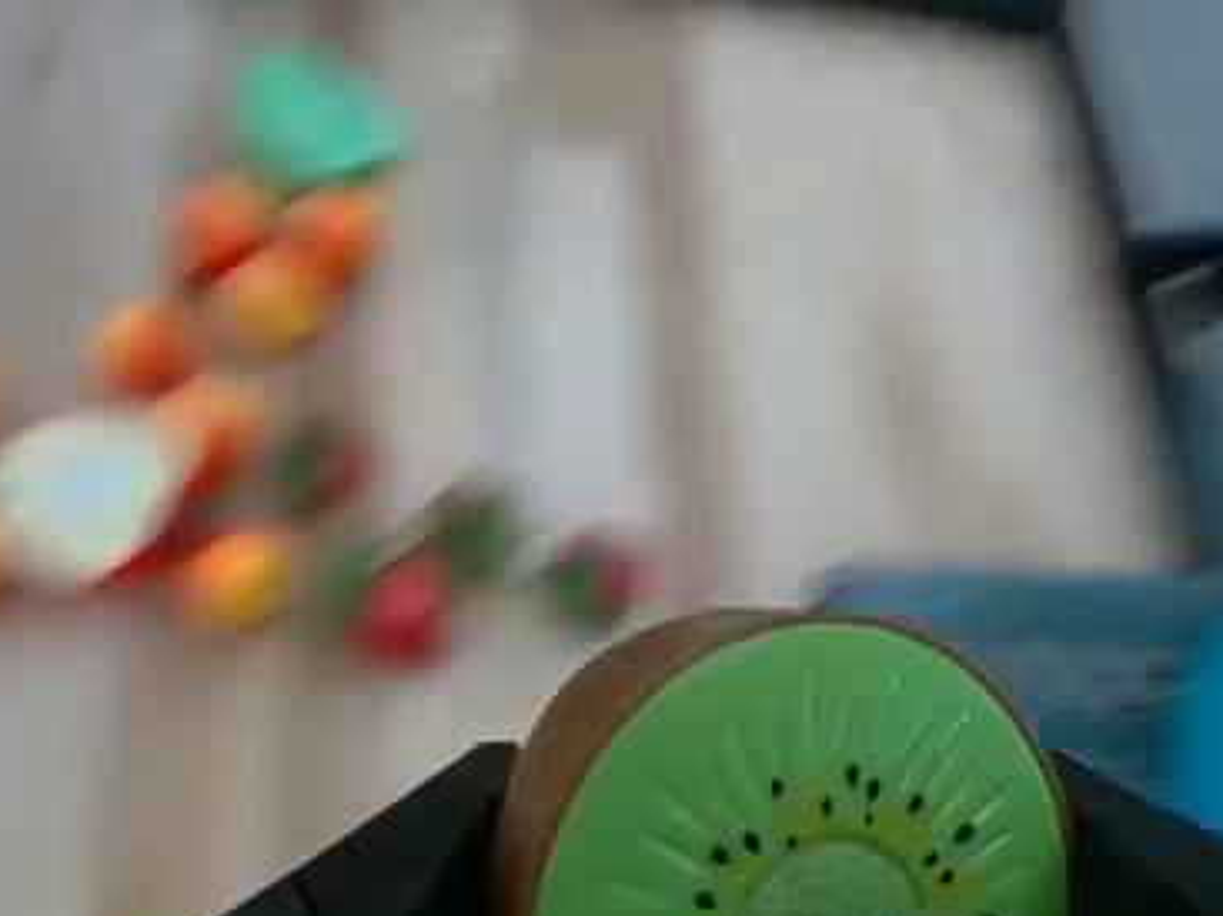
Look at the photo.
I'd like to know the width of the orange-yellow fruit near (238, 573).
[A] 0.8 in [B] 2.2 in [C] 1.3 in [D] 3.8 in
[C]
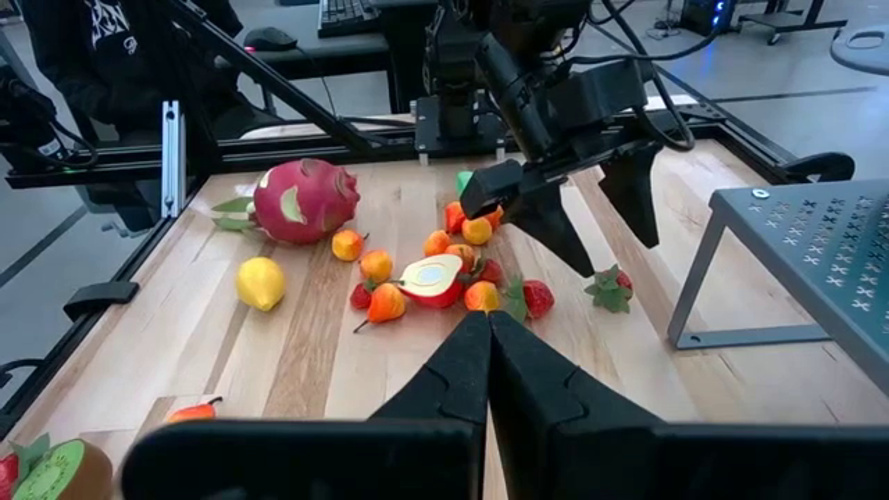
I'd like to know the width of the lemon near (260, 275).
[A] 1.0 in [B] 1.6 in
[B]
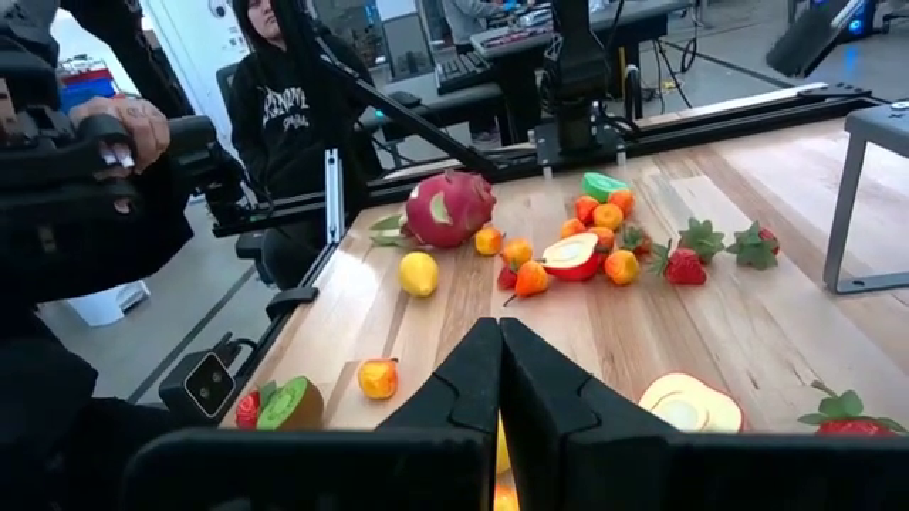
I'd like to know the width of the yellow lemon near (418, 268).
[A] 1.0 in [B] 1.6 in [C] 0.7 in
[B]
